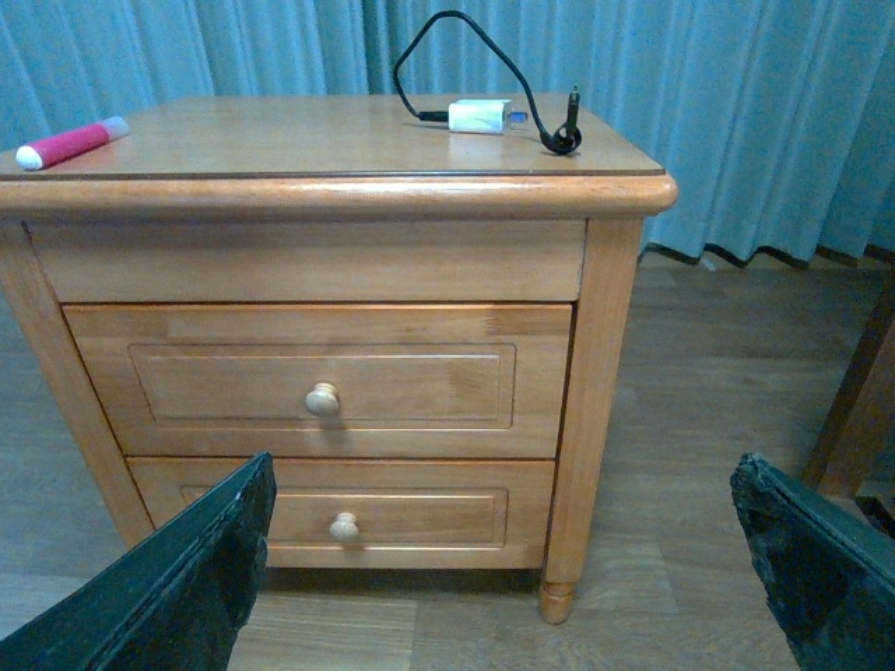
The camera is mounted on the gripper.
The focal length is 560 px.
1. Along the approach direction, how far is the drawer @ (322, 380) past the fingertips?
28.9 centimeters
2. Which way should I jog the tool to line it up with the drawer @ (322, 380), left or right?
left
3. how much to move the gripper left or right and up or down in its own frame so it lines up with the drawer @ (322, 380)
left: 10.9 centimeters / down: 17.7 centimeters
